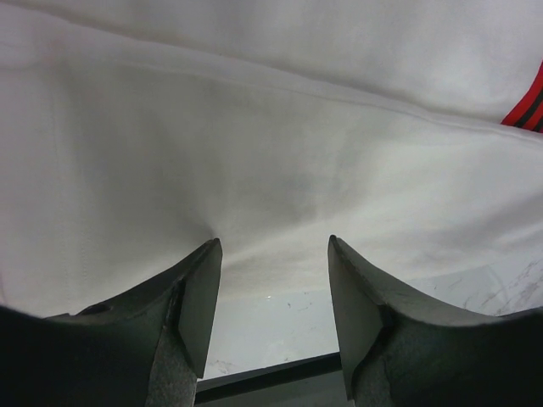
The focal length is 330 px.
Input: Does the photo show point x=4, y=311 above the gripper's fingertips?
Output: Nope
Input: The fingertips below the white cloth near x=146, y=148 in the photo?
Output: Yep
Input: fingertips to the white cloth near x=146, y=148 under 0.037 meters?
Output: Nope
